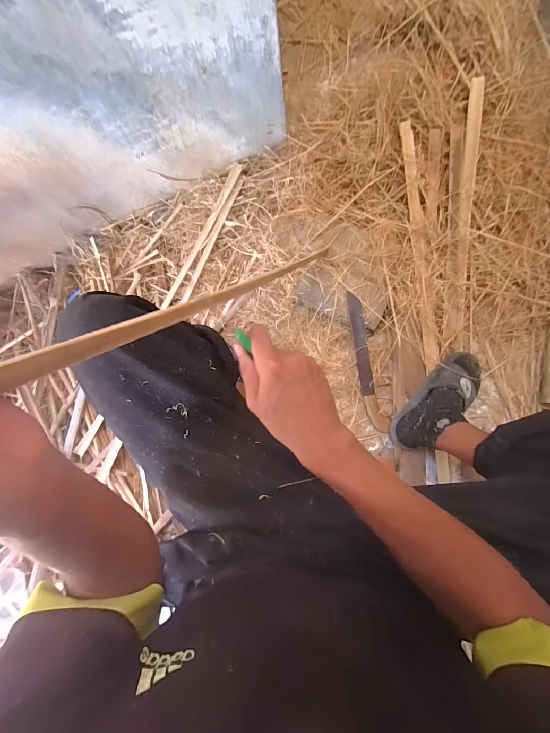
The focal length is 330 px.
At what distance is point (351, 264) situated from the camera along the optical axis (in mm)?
752

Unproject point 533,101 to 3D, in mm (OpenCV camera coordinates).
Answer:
(638, -656, 813)

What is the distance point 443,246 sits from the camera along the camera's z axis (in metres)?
0.75

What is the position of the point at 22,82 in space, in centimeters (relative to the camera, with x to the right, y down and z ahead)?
(-39.7, -44.8, 51.8)

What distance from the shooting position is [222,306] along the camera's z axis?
2.742 ft

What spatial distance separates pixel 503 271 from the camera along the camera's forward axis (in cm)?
74.8

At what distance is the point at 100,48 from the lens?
52.2 cm

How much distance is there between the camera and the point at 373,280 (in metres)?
0.75

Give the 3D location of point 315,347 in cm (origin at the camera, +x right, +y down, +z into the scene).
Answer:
(9.6, -4.5, 79.2)

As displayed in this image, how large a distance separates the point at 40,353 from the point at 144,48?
657 mm

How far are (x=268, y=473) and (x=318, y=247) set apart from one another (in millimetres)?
567

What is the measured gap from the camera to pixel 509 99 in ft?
2.55

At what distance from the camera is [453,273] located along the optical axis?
74.1cm

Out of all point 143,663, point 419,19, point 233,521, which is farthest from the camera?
point 419,19

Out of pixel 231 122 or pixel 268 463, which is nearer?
pixel 268 463

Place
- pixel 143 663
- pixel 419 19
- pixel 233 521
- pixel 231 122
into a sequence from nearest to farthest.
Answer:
pixel 143 663 < pixel 233 521 < pixel 231 122 < pixel 419 19

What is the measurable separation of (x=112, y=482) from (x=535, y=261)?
3.633ft

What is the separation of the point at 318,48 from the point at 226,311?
2.727 feet

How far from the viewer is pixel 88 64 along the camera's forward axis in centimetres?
53.6

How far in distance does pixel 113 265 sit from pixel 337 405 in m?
0.68

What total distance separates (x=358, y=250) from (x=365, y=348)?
0.23 metres

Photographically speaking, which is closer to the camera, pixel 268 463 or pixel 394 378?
pixel 268 463

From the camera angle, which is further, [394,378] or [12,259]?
[12,259]
